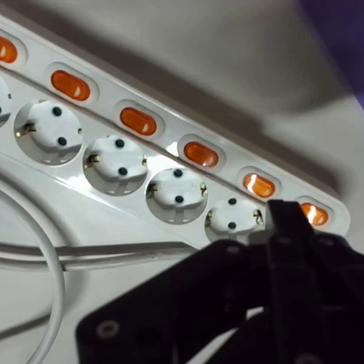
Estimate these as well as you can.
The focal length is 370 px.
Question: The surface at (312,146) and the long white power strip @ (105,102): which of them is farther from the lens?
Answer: surface at (312,146)

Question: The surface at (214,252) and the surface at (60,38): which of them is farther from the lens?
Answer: surface at (60,38)

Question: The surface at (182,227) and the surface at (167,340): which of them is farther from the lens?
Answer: surface at (182,227)

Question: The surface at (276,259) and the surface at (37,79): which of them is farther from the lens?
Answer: surface at (37,79)

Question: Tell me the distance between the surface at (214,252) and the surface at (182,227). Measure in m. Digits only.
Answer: 0.125

